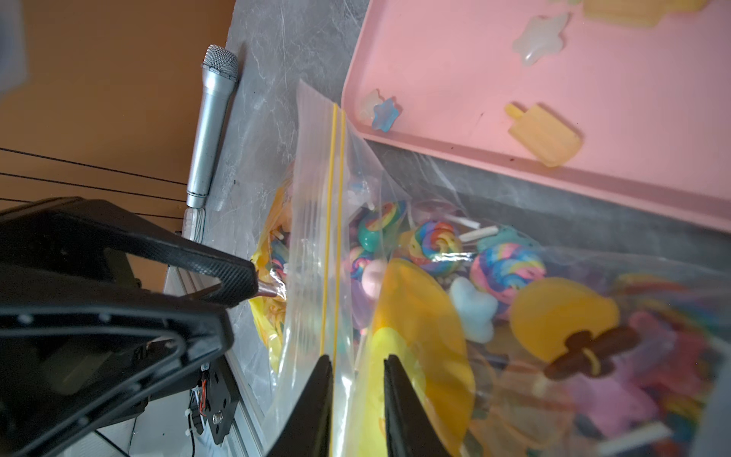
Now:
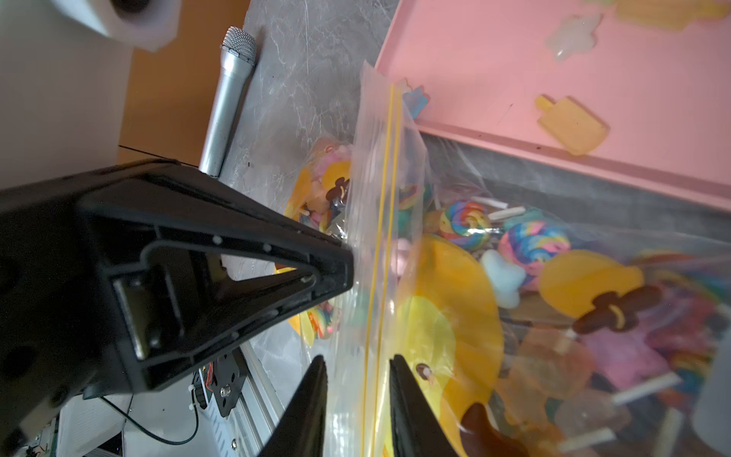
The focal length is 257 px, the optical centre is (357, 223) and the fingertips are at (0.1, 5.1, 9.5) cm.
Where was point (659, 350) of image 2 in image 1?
[648, 391]
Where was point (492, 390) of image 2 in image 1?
[467, 437]
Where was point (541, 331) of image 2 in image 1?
[515, 373]
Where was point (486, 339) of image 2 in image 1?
[456, 379]
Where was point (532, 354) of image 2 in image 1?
[507, 398]
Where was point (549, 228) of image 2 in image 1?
[522, 252]
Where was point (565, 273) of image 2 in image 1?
[538, 305]
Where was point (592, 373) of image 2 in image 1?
[575, 418]
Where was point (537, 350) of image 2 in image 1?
[512, 394]
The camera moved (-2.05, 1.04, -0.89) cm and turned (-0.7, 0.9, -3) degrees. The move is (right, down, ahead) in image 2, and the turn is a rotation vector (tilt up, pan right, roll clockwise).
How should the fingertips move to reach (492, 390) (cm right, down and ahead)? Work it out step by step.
Match in image 1: (467, 437)
Lens distortion: small
Without the rotation = (467, 437) rotated by (0.7, -0.9, 3) degrees = (450, 436)
Disparity in y = 436 − 390 = 46 px
Pixels from centre = 436 − 223 = 213 px
Depth = (focal length × move down − pixels from centre × move ahead) / disparity = (257 × 1.04 − 213 × (-0.89)) / 46 = (267.28 − (-189.57)) / 46 = 456.85 / 46 = 9.9 cm
Right of the camera ≈ 5.3 cm
Down from the camera ≈ 6.1 cm
From the fingertips = (right, down, depth) − fingertips = (5.3, 6.1, 9.9) − (0.1, 5.1, 9.5) = (5.2, 1.0, 0.4) cm
Would closing now pinch that exact spot? no
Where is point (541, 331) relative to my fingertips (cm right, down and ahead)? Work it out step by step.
Match in image 1: (515, 373)
Lens distortion: small
Without the rotation = (515, 373) rotated by (0.7, -0.9, 3) degrees = (501, 375)
Disparity in y = 375 − 331 = 44 px
Pixels from centre = 375 − 223 = 152 px
Depth = (focal length × move down − pixels from centre × move ahead) / disparity = (257 × 1.04 − 152 × (-0.89)) / 44 = (267.28 − (-135.28)) / 44 = 402.56 / 44 = 9.1 cm
Right of the camera ≈ 6.6 cm
Down from the camera ≈ 3.6 cm
From the fingertips = (right, down, depth) − fingertips = (6.6, 3.6, 9.1) − (0.1, 5.1, 9.5) = (6.5, -1.5, -0.4) cm
Would closing now pinch that exact spot? no
